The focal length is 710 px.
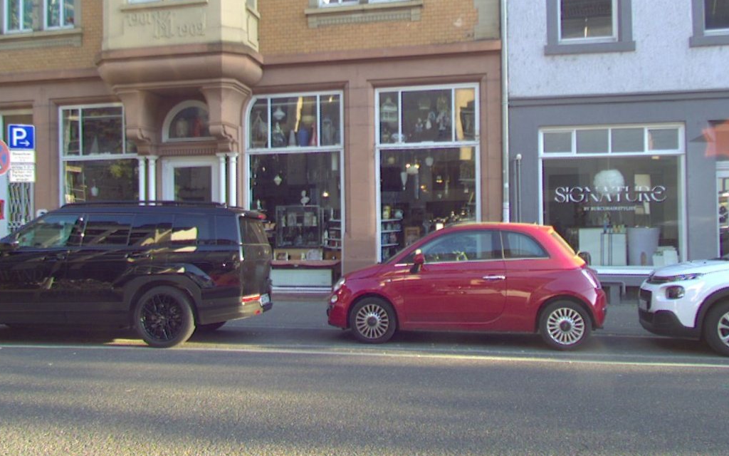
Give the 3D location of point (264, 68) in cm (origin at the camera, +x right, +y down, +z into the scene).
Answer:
(-189, -293, 1326)

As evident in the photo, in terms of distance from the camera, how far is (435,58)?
42.0 feet

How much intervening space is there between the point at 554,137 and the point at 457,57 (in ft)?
7.19

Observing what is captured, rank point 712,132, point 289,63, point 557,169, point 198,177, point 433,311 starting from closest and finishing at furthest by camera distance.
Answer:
point 433,311 < point 712,132 < point 289,63 < point 557,169 < point 198,177

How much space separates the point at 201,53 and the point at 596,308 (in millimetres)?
7697

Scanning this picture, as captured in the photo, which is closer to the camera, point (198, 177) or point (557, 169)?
point (557, 169)

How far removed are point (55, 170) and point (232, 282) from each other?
25.1 ft

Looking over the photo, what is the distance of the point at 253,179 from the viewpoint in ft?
45.1

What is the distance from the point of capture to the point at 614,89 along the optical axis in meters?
12.4

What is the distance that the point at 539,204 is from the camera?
12.5 meters

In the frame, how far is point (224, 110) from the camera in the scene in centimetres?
1264

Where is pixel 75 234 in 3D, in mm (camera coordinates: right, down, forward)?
(-4197, 102, 10092)

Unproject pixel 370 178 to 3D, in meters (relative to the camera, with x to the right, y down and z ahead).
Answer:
(0.10, -0.89, 13.06)

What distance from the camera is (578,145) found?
41.2 ft

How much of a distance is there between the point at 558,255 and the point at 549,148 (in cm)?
450

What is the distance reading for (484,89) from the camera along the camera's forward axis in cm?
1276

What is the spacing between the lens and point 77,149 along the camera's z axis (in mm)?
14016

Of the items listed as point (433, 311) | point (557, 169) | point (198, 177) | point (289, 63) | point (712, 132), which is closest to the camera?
point (433, 311)

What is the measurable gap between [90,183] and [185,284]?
329 inches

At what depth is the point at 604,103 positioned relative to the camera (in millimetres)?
12352

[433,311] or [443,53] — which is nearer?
[433,311]

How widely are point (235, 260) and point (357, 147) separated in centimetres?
531

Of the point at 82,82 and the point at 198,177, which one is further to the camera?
the point at 198,177
